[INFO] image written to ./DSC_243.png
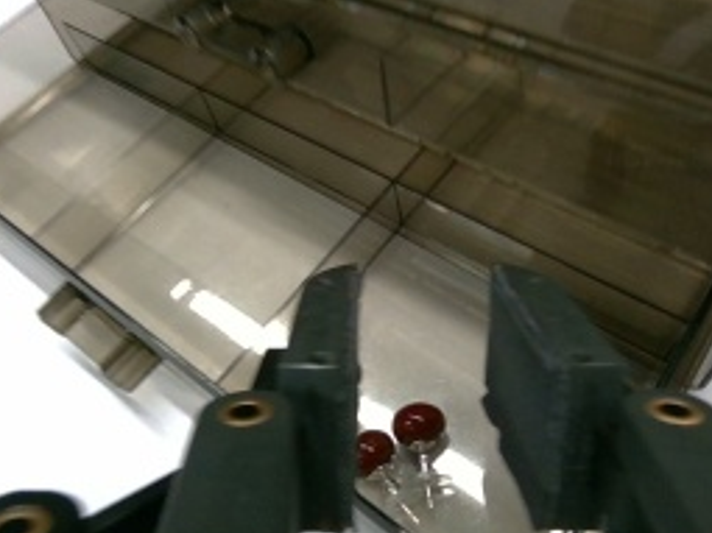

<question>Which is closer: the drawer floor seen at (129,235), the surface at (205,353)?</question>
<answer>The surface at (205,353)</answer>
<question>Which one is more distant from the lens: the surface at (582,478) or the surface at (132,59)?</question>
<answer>The surface at (132,59)</answer>
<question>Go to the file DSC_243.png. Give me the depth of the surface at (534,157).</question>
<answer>Approximately 11.3 centimetres</answer>
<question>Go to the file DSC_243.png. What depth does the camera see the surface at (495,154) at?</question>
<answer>Approximately 12.0 centimetres</answer>
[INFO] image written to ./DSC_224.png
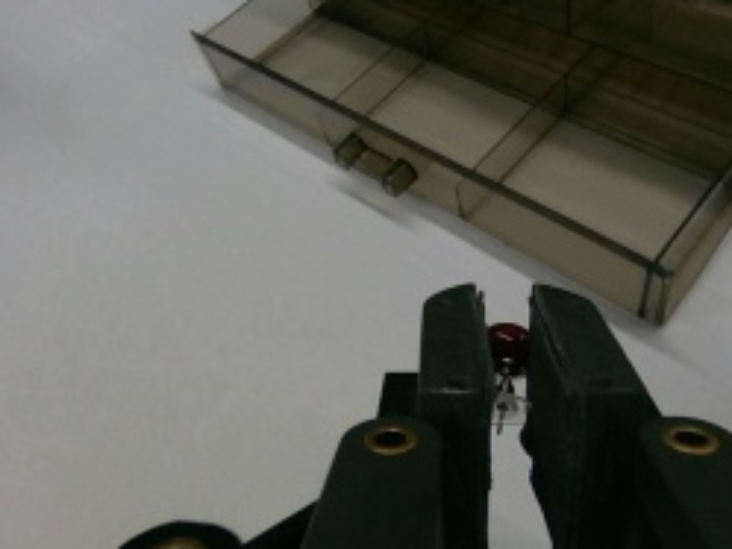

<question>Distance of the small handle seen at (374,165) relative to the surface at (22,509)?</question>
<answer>Approximately 15.8 centimetres</answer>
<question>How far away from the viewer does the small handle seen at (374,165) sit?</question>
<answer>Approximately 23.7 centimetres</answer>
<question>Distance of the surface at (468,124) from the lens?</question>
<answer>Approximately 26.2 centimetres</answer>
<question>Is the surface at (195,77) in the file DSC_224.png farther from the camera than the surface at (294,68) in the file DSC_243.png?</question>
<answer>Yes</answer>
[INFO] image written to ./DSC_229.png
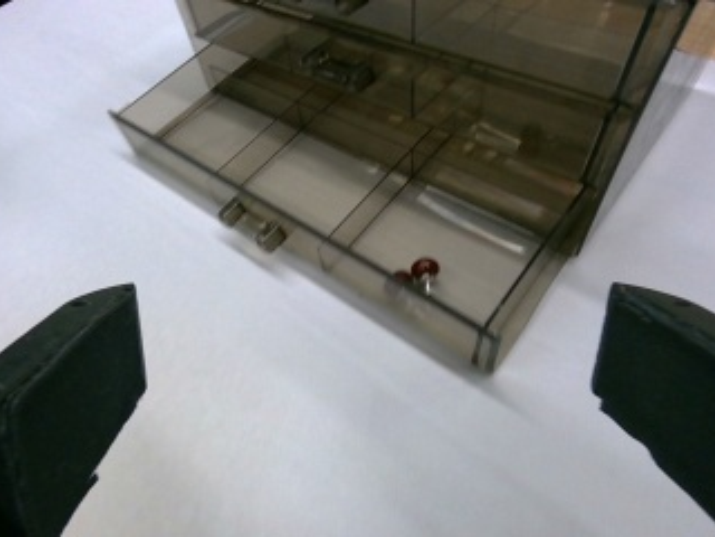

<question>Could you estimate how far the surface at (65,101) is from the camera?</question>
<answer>Approximately 32.0 centimetres</answer>
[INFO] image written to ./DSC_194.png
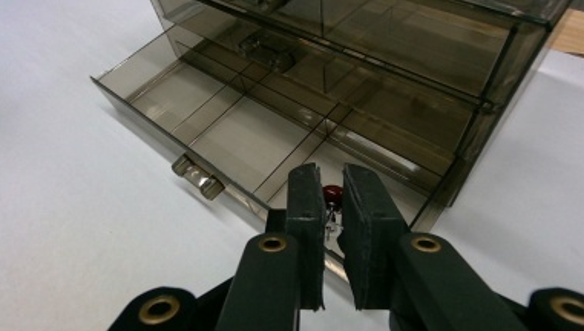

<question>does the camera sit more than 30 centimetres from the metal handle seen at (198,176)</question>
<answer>No</answer>
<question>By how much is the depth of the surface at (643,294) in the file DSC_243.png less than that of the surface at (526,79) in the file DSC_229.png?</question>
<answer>4.2 centimetres</answer>
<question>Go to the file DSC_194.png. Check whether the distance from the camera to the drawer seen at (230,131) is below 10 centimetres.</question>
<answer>No</answer>
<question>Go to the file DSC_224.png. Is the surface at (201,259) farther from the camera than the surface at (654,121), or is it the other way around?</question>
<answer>The surface at (201,259)</answer>
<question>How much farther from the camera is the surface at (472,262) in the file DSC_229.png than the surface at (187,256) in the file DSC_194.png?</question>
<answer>3.2 centimetres</answer>
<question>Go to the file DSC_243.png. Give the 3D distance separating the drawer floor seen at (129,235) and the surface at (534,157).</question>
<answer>Approximately 12.1 centimetres</answer>
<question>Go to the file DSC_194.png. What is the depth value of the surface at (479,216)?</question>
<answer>Approximately 16.9 centimetres</answer>
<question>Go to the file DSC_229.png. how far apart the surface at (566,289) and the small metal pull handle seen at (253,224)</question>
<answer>Approximately 13.2 centimetres</answer>
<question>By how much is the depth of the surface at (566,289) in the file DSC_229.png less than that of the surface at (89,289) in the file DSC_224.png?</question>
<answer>5.8 centimetres</answer>
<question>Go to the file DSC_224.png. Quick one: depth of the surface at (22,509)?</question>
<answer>Approximately 20.6 centimetres</answer>
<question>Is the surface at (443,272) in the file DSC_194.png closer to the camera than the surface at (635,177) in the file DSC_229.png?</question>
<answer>Yes</answer>
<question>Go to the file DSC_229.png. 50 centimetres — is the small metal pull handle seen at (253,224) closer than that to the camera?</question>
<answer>Yes</answer>
